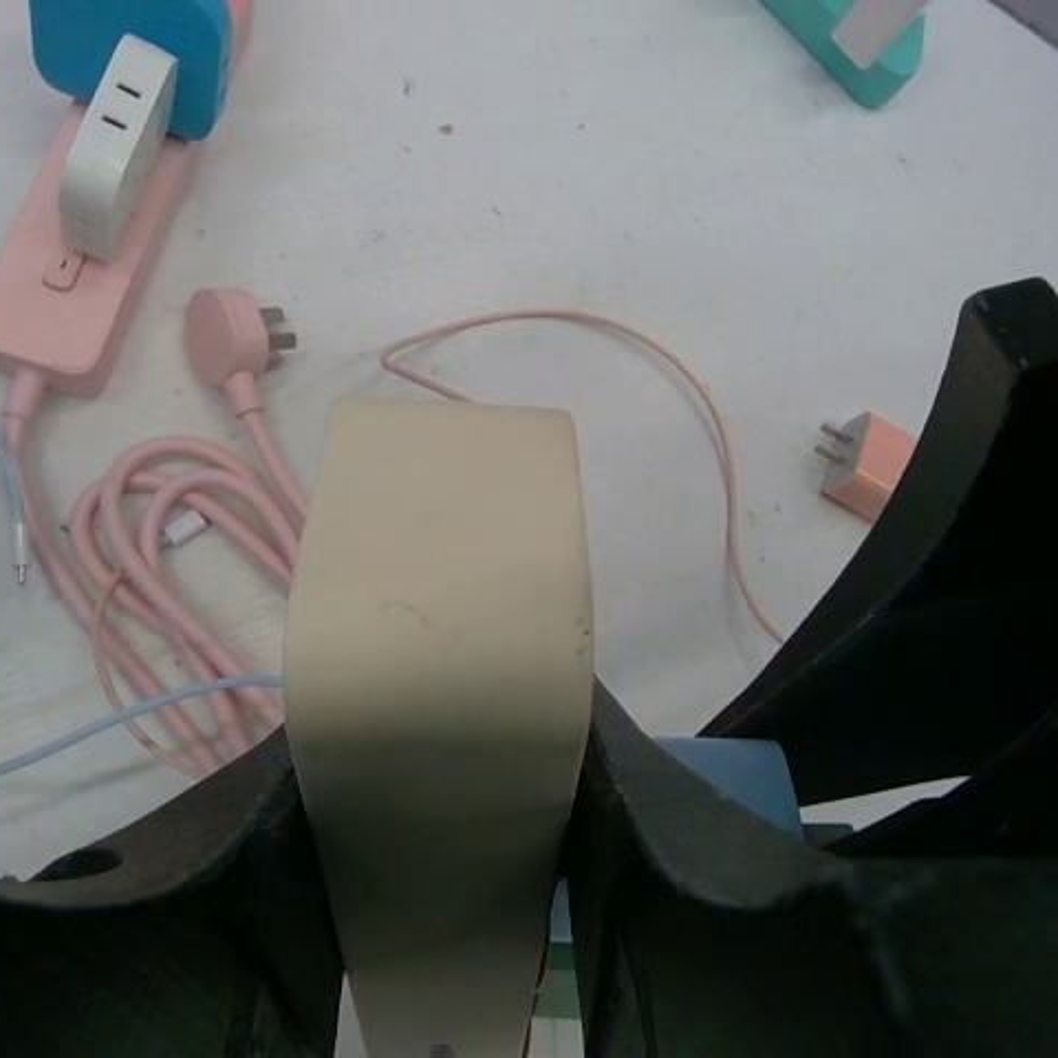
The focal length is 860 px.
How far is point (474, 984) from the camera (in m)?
0.12
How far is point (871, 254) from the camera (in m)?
0.47
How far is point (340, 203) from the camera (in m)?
0.38
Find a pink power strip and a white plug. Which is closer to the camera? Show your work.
Pink power strip: pixel (56, 307), depth ≈ 30.3 cm
White plug: pixel (120, 133), depth ≈ 26.7 cm
Comparison: 26.7 < 30.3
Closer: white plug
